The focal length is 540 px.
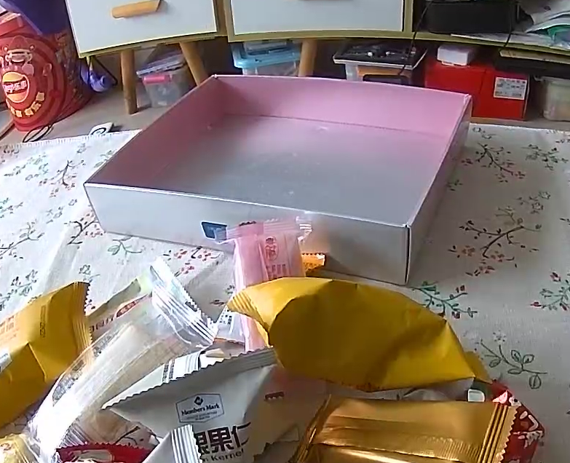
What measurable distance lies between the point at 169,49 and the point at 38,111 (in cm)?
42.0

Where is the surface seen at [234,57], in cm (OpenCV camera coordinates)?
(-13.3, -42.1, 125.6)

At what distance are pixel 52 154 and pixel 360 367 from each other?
1.370 ft

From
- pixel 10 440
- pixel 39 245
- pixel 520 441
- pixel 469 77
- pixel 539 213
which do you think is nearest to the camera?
pixel 520 441

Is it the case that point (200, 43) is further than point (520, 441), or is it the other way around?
point (200, 43)

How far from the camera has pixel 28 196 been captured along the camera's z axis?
46.5cm

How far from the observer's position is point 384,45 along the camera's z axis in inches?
44.79

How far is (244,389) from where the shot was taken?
0.206m

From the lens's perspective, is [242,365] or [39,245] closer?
[242,365]

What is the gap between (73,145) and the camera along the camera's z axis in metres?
0.519

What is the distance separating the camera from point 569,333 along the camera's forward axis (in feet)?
0.859

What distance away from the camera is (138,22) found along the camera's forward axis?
115.8 centimetres

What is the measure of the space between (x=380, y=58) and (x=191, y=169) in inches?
32.06

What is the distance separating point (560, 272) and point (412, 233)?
9.8cm

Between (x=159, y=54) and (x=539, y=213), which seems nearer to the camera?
(x=539, y=213)

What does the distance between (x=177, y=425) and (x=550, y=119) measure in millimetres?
1180

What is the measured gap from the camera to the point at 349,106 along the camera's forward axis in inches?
18.39

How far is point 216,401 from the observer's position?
0.673 ft

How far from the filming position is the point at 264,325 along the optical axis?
0.712ft

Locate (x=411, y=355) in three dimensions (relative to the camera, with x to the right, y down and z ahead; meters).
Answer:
(0.056, 0.055, 0.233)

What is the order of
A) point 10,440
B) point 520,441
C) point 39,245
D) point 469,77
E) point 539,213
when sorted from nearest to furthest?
point 520,441 → point 10,440 → point 539,213 → point 39,245 → point 469,77

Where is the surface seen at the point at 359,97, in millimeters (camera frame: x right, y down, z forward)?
(61, -118, 463)

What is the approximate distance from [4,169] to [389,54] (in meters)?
0.853
